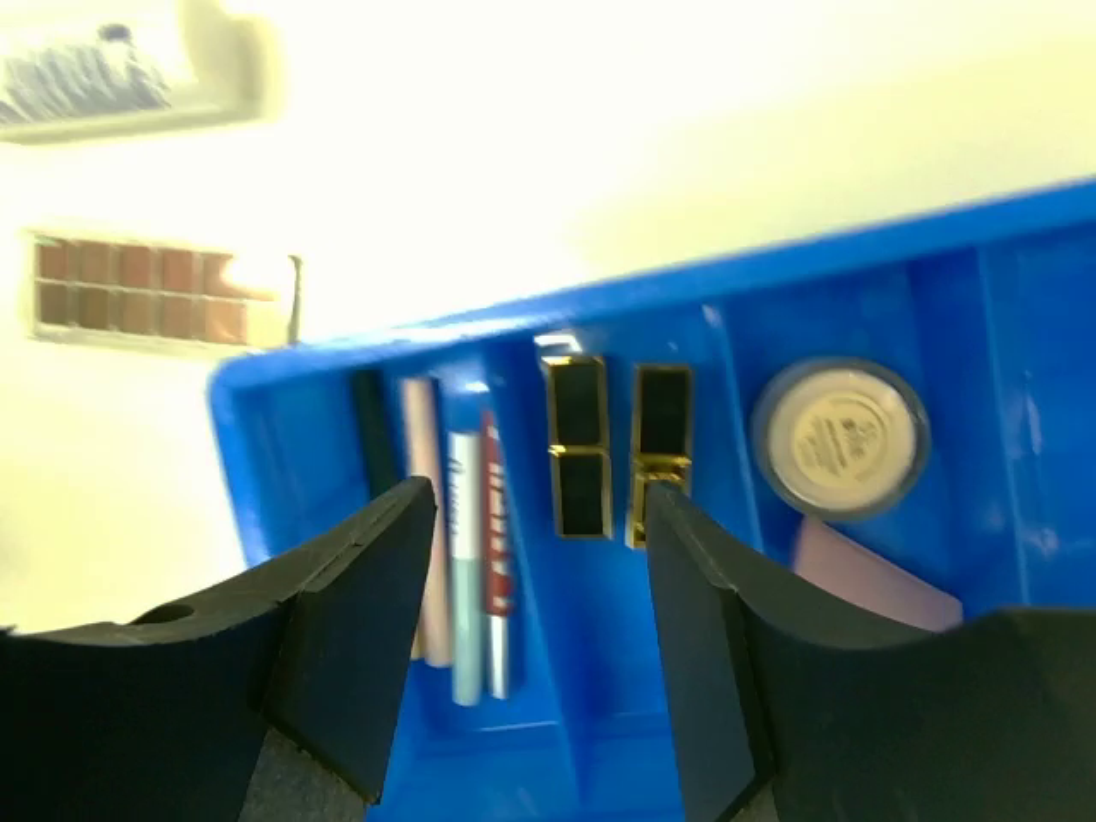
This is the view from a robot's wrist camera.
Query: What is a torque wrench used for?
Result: It is used to tighten a bolt or nut to a specific torque.
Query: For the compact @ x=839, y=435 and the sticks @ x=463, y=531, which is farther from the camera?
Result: the sticks
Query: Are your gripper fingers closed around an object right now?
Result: No, they're open and empty.
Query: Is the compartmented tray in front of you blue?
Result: Yes, it's blue.
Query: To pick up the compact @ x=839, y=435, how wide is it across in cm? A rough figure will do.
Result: roughly 6 cm
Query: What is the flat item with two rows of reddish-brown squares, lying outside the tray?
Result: It looks like a makeup palette.
